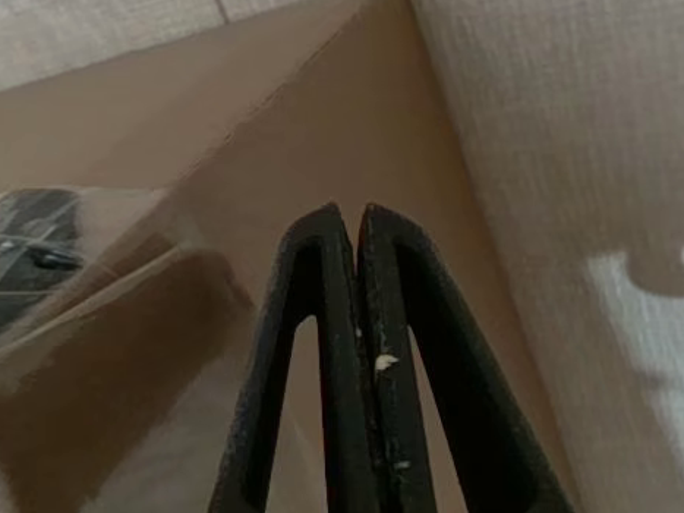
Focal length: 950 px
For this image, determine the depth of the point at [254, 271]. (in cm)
13.8 cm
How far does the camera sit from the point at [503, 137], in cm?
19.4 cm
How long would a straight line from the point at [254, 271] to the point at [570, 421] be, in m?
0.111 m
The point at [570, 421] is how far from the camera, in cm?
22.1 cm
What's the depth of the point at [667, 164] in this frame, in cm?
18.2 cm
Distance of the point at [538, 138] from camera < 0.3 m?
yes
